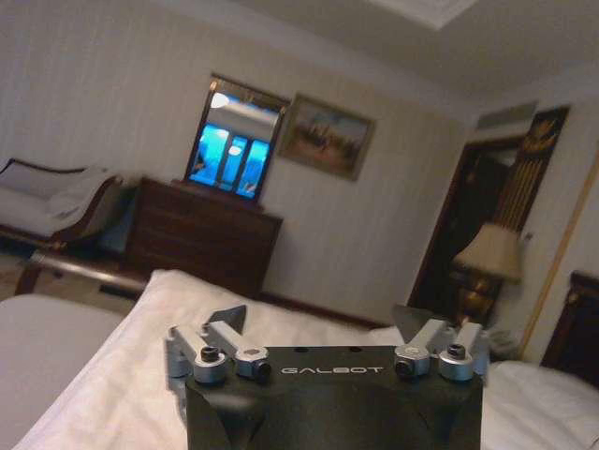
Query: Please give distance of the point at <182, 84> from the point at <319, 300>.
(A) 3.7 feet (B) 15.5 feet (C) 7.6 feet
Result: (C) 7.6 feet
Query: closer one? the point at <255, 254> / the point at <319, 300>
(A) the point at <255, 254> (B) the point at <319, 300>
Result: (A) the point at <255, 254>
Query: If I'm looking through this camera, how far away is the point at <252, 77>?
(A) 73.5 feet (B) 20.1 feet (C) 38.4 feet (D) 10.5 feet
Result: (D) 10.5 feet
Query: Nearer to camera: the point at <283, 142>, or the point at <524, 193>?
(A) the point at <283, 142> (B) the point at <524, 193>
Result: (B) the point at <524, 193>
